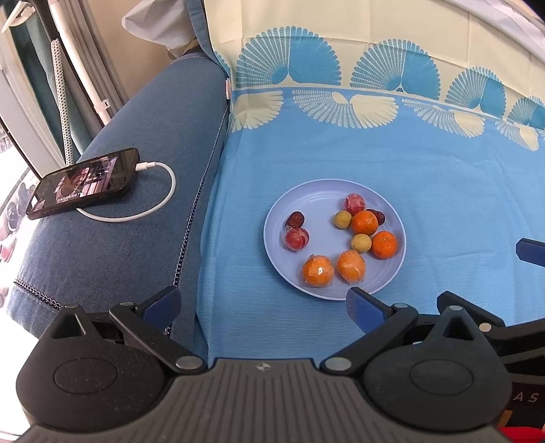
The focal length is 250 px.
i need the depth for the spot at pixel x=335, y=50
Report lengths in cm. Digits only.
49.7
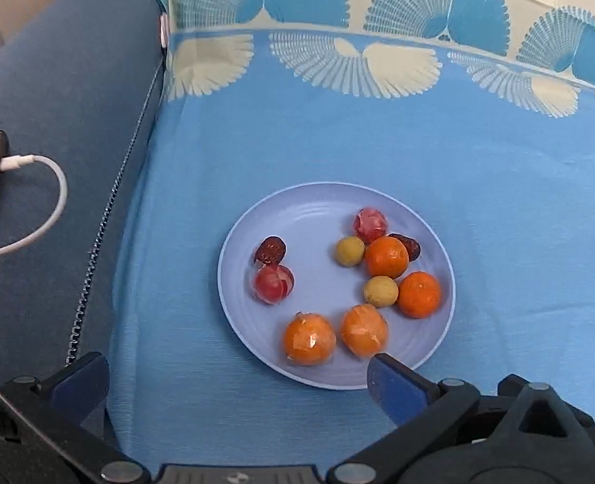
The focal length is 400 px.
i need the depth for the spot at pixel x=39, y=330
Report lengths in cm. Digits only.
21.2
